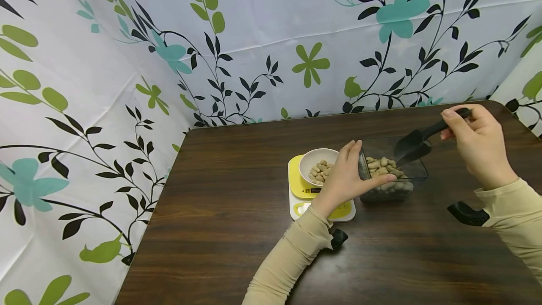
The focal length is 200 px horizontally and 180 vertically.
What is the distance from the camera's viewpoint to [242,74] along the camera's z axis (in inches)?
22.52

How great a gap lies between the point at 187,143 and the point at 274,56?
1.425ft

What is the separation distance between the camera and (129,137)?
51.4 cm

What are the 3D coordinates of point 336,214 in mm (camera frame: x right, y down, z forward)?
(140, 156, 459)

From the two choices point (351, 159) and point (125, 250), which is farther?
point (125, 250)

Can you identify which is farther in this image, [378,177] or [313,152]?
[313,152]

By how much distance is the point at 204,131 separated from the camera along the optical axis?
0.765m

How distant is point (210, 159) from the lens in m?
0.639

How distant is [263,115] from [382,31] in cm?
40.6

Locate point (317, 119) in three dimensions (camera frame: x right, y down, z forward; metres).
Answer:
(0.148, -0.126, 0.704)

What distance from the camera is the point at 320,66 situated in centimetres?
56.4

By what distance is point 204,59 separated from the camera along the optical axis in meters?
0.544

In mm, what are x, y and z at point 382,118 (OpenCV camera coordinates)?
(351, -121, 665)

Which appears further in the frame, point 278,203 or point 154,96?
point 154,96

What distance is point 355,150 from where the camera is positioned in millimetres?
388

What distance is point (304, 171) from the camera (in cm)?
51.1

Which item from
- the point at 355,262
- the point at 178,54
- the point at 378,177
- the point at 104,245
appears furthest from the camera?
the point at 178,54

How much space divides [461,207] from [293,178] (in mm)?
320

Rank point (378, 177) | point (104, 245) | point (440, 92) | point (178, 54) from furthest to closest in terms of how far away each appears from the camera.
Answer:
1. point (440, 92)
2. point (178, 54)
3. point (104, 245)
4. point (378, 177)

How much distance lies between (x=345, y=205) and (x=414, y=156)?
0.606ft

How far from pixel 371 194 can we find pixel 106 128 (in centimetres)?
60.8

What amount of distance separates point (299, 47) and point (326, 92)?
0.173 metres

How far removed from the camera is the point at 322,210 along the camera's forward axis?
34.6 cm
